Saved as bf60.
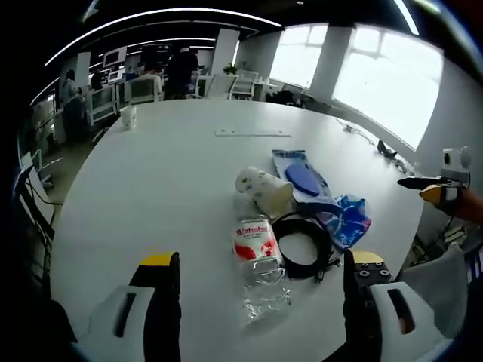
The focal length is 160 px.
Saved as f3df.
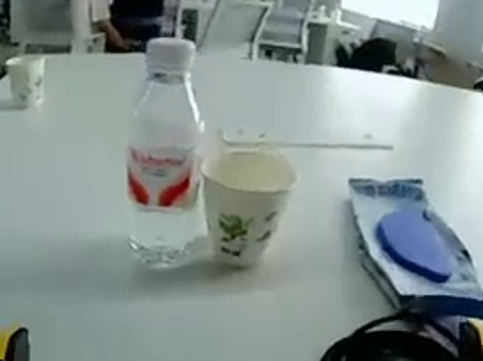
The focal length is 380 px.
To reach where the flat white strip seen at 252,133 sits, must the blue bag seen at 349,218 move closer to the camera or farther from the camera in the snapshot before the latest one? farther
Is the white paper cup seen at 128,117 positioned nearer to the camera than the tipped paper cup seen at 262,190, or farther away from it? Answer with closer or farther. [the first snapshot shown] farther
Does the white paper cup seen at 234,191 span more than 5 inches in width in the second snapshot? no
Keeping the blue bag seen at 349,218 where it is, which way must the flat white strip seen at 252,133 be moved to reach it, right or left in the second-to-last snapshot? right
